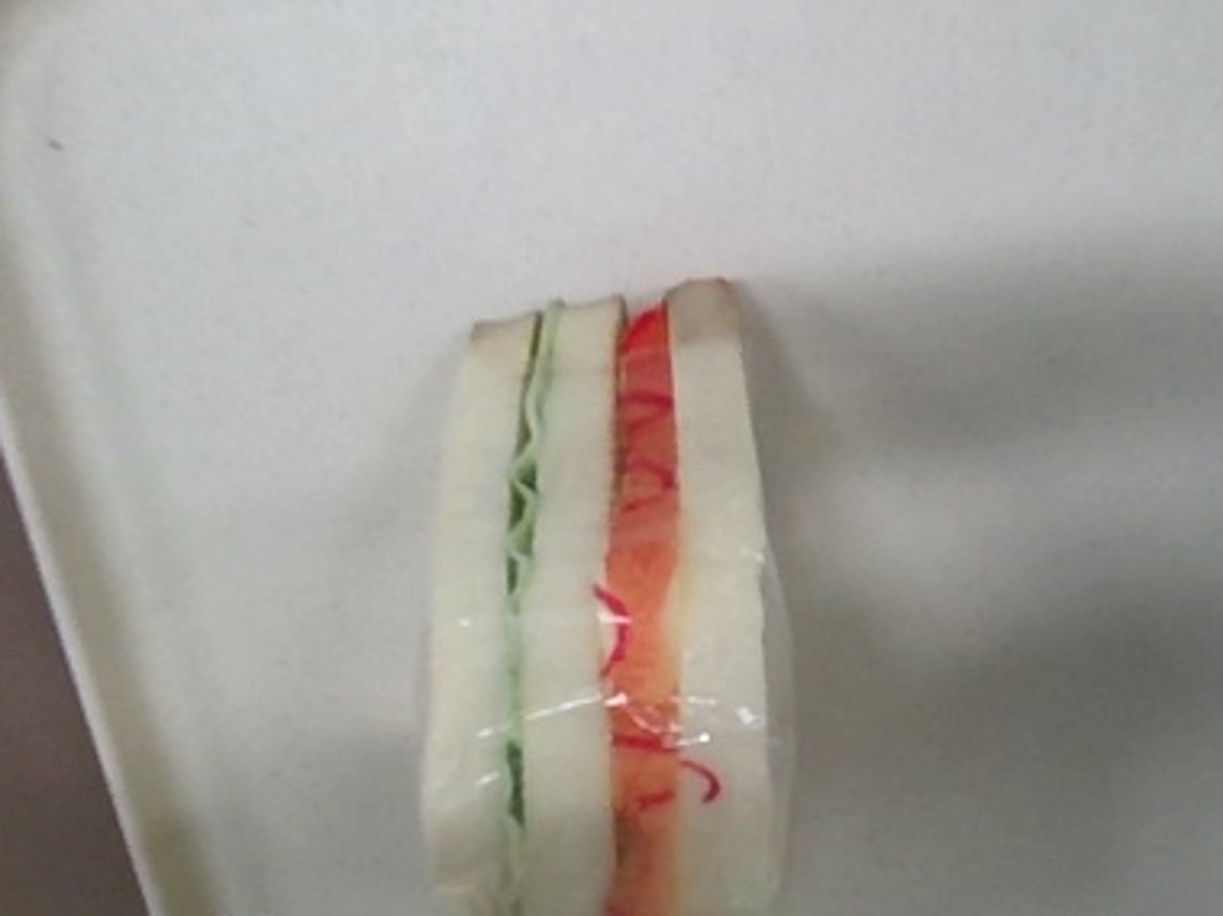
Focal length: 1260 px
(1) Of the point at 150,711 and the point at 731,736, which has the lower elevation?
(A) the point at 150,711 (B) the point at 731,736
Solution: A
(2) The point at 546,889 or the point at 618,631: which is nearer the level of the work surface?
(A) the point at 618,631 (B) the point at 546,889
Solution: A
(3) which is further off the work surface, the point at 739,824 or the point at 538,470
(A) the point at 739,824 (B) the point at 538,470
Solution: A
